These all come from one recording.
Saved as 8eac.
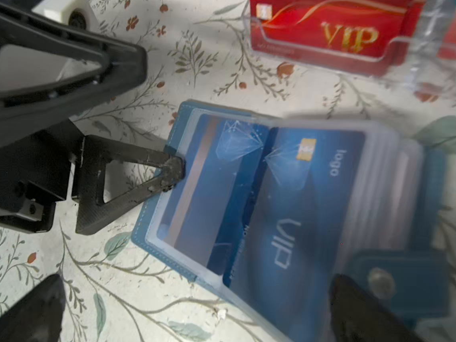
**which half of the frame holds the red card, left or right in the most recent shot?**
Right.

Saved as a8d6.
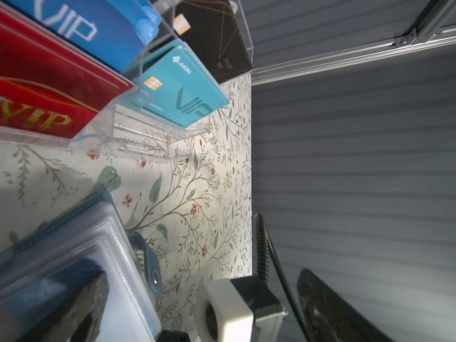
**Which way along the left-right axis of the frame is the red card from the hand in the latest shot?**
Left.

